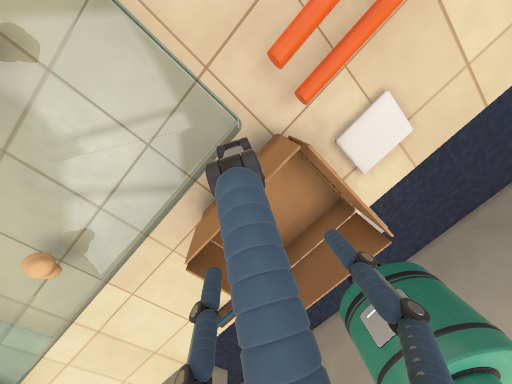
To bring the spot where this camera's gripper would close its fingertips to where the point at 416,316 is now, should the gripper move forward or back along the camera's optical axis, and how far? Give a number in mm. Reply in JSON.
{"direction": "back", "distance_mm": 67}

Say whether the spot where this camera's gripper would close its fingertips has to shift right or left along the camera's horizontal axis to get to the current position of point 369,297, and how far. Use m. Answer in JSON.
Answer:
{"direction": "right", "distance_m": 0.066}

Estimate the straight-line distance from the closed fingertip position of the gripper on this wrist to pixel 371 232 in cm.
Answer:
23.3

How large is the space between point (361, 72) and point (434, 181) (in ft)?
5.19

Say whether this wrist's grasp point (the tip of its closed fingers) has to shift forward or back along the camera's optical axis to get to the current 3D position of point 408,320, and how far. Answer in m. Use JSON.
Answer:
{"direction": "back", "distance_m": 0.067}

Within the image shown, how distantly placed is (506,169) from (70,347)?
8.501 feet

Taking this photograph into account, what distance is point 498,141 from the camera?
136.9cm

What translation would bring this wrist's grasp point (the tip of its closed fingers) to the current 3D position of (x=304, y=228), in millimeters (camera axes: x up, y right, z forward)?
(-51, 101, 264)

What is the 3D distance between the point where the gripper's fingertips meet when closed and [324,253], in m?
0.24

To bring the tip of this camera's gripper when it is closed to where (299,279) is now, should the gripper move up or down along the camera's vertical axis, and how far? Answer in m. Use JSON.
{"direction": "down", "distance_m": 0.132}

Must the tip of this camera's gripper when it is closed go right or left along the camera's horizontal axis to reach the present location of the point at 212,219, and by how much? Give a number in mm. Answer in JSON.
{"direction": "left", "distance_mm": 71}

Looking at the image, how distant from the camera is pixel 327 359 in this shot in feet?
5.56

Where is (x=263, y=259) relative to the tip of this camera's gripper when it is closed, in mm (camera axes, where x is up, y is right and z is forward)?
(15, -5, -129)

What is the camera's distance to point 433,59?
337 mm

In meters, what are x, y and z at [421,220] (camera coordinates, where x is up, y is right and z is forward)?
(-0.226, 1.315, 1.565)

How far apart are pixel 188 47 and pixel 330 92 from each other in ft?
0.78

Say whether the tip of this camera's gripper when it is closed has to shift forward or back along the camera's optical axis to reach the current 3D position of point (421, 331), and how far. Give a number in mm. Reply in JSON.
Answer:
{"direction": "back", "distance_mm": 74}

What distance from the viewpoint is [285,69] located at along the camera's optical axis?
31.9 cm

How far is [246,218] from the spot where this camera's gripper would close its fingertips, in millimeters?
126

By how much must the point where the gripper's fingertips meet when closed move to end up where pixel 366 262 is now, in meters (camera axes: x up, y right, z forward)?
(-0.021, 0.074, -0.029)
